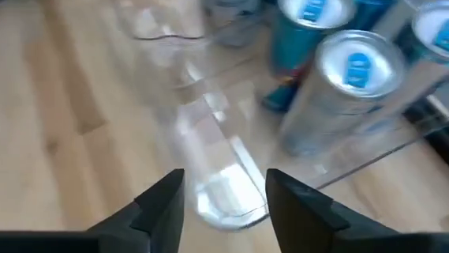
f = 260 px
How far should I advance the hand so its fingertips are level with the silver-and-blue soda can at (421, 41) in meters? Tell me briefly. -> 0.086m more.
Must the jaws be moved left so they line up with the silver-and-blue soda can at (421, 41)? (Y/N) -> N
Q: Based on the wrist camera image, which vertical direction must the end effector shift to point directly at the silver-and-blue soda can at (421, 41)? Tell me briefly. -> Go up.
